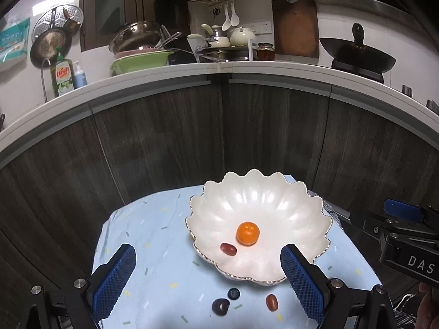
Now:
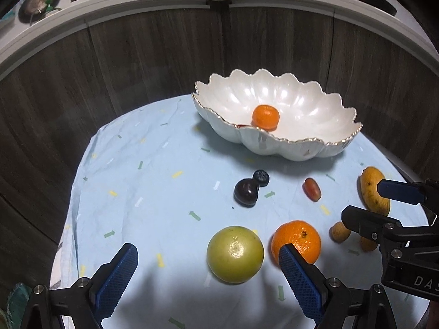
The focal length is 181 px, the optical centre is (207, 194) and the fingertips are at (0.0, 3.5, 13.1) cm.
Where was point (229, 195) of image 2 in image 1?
[208, 306]
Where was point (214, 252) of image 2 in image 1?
out of view
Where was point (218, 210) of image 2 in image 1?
[200, 316]
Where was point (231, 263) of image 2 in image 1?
out of view
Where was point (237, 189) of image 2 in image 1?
[213, 305]
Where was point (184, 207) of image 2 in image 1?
[177, 311]
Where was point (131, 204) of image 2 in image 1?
[141, 305]
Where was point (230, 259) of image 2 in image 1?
out of view
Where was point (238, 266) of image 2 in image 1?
out of view
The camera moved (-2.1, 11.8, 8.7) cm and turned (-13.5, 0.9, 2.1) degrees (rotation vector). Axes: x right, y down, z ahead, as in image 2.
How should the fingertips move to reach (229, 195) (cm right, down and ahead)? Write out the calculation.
In image 1: (208, 306)
Lens distortion: too large to triangulate
Depth ≈ 20.8 cm
Right of the camera = (x - centre x) * depth / focal length = (229 - 207) * 20.8 / 181 = 2.5 cm
Down from the camera = (y - centre y) * depth / focal length = (195 - 194) * 20.8 / 181 = 0.1 cm
Offset = (right, down, depth) - fingertips = (2.5, 0.1, 20.8) - (0.0, 3.5, 13.1) = (2.5, -3.4, 7.7) cm
Between the fingers? no
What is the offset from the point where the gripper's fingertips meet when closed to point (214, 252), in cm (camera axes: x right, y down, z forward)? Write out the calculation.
In image 1: out of view, so can't triangulate
Depth ≈ 13.1 cm
Right of the camera = (x - centre x) * depth / focal length = (214 - 207) * 13.1 / 181 = 0.5 cm
Down from the camera = (y - centre y) * depth / focal length = (252 - 194) * 13.1 / 181 = 4.2 cm
Offset = (right, down, depth) - fingertips = (0.5, 4.2, 13.1) - (0.0, 3.5, 13.1) = (0.5, 0.7, 0.0) cm
Between the fingers? yes
